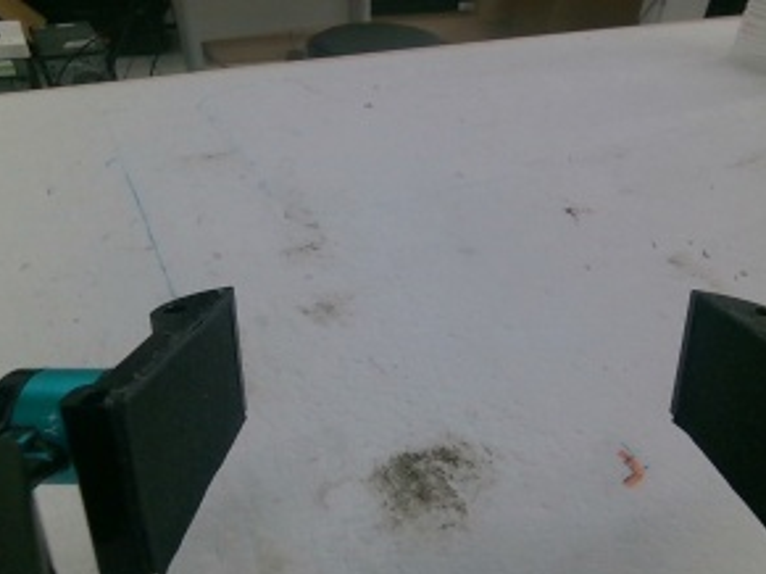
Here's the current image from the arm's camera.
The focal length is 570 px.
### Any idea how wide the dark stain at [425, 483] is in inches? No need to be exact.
About 1 inch.

